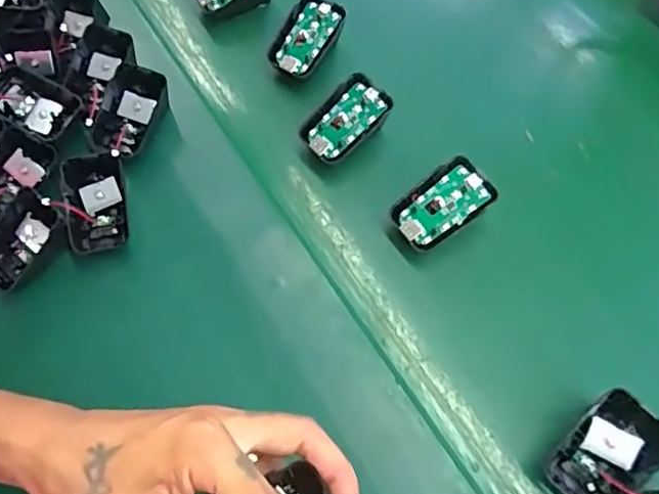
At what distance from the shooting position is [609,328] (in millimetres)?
520

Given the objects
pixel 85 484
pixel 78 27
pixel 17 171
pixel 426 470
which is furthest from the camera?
pixel 78 27

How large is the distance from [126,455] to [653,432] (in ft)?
0.981

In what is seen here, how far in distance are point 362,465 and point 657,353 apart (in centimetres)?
27.0

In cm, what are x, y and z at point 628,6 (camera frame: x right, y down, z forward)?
(26.8, -21.9, 55.6)

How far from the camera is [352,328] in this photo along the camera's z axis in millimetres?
405

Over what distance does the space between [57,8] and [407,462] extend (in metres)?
0.440

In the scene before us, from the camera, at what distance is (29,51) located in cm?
43.3

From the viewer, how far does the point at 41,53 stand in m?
0.438

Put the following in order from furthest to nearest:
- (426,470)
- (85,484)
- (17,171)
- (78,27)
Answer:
(78,27) > (17,171) > (426,470) > (85,484)

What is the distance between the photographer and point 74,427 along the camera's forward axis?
0.263 meters

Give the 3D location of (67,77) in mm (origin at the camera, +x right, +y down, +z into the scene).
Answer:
(-209, -135, 442)

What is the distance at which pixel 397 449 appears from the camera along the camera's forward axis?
1.260 feet

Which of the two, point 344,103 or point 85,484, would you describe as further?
point 344,103

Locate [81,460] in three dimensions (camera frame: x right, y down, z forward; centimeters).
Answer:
(-10.8, 9.2, 25.1)

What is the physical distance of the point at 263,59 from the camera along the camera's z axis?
49.5 centimetres

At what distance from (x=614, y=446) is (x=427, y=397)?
0.109 m

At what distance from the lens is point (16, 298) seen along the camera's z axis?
40.9cm

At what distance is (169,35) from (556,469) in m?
0.442

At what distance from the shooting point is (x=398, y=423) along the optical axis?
389mm

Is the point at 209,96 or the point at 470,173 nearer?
the point at 470,173

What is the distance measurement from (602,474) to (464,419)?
0.080 meters

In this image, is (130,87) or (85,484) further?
(130,87)
